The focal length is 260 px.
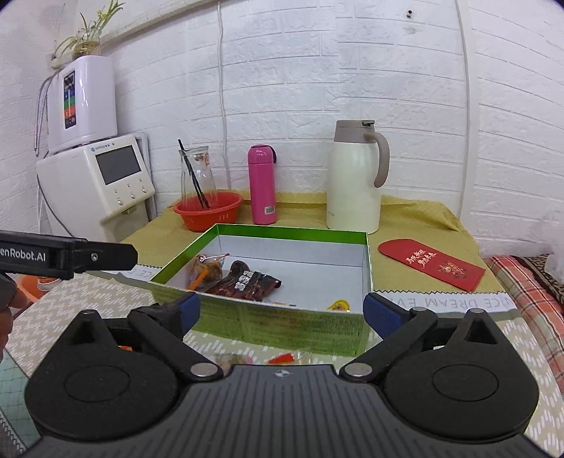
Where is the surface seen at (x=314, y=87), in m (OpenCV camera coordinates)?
(0.082, -0.359, 0.598)

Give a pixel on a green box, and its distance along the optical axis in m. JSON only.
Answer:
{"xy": [292, 317], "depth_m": 0.266}

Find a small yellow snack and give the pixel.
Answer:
(338, 305)

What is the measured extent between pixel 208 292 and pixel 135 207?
54.2 cm

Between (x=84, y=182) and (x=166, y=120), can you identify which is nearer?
(x=84, y=182)

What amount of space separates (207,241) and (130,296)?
174 millimetres

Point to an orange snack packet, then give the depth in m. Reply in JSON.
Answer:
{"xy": [206, 270], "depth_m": 0.385}

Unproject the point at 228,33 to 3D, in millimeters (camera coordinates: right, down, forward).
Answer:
(-152, -551, 580)

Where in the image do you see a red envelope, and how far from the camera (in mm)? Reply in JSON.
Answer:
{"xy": [431, 264], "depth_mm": 438}

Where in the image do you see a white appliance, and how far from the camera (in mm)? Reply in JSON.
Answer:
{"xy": [98, 183], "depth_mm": 591}

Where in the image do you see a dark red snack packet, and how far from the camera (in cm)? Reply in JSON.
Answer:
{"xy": [246, 282], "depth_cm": 39.4}

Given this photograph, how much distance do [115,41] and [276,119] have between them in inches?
28.11

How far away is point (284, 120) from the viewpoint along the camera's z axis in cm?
65.0

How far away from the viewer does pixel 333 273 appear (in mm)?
441

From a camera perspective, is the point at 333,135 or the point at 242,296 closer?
the point at 242,296

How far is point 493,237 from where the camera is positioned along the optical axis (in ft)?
1.99

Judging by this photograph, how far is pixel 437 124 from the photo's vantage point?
1.811 feet

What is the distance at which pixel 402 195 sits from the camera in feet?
2.12

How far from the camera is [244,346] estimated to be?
29.9 centimetres

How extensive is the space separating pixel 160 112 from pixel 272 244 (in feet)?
1.96

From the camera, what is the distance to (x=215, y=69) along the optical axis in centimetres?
63.1

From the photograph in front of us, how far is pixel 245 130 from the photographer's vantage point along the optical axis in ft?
2.25

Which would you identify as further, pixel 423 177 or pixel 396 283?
pixel 423 177
